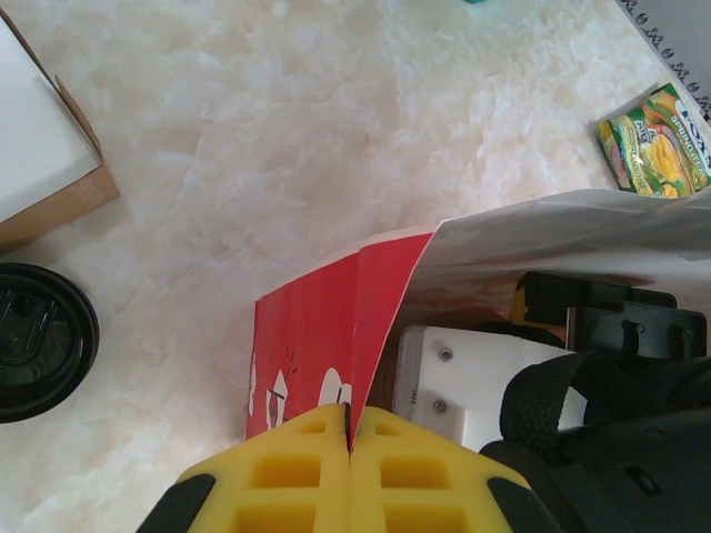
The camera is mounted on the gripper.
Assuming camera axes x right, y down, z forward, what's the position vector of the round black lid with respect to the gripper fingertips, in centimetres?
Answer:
-18.0, -0.6, 16.5
